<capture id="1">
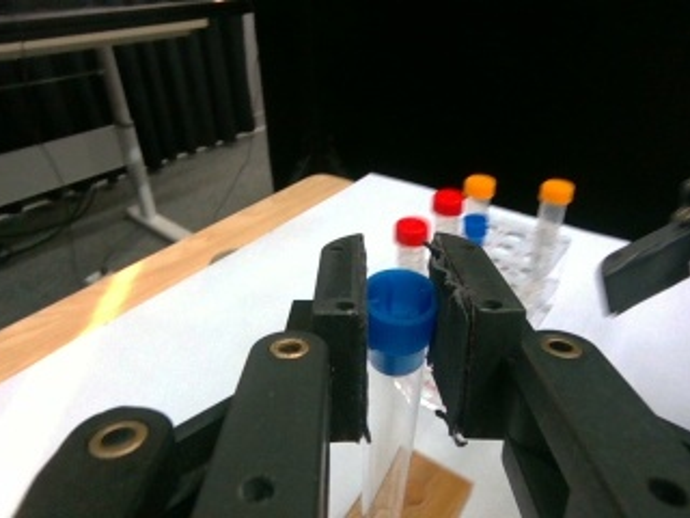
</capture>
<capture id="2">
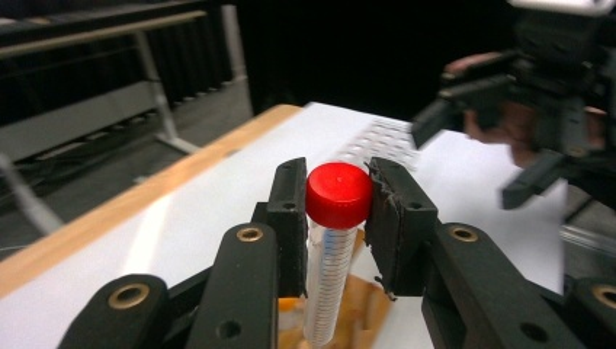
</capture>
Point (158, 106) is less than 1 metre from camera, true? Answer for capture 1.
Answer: No.
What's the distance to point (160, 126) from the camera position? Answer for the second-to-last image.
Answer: 2.28 metres.
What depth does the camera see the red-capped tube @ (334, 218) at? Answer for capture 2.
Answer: 0.09 metres.
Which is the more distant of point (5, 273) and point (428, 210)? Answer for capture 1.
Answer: Point (5, 273).
